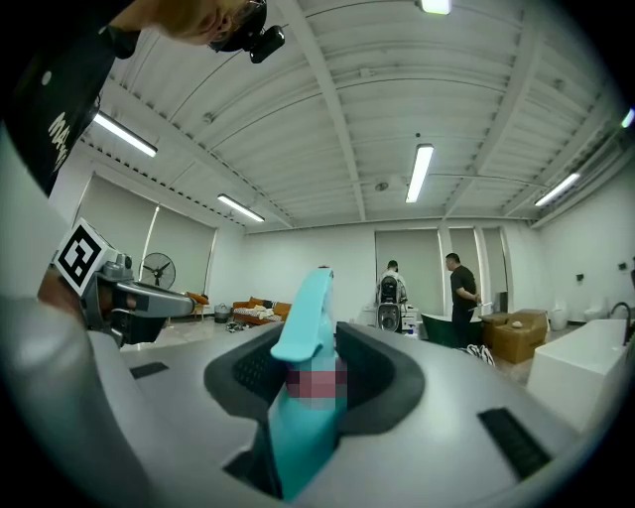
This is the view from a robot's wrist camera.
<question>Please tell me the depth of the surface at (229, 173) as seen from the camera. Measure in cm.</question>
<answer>around 202.6 centimeters</answer>
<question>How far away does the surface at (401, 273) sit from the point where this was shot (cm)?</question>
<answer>around 294.2 centimeters</answer>
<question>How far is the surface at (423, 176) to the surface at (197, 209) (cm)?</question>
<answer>around 467.2 centimeters</answer>
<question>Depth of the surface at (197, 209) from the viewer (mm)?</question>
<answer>around 3134 millimeters</answer>
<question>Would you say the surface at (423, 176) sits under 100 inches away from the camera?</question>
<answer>yes</answer>
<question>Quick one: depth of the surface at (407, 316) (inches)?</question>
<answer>around 88.3 inches</answer>
